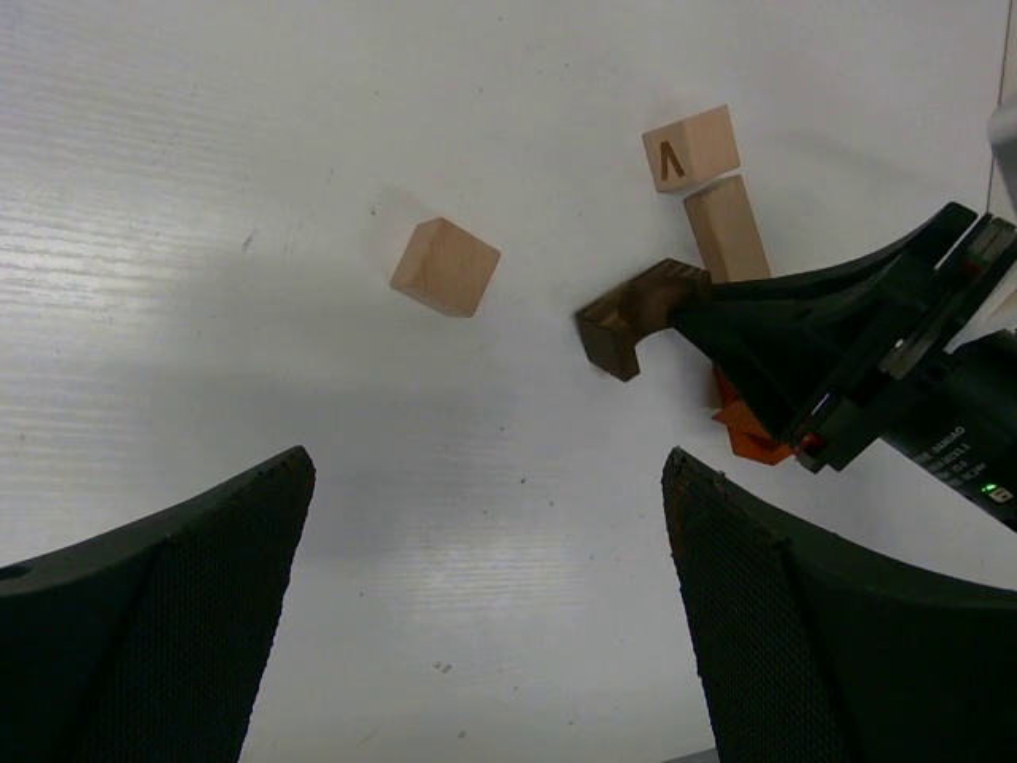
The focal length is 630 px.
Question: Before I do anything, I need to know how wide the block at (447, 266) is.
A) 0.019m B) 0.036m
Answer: B

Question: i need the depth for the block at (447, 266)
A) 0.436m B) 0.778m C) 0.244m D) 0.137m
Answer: C

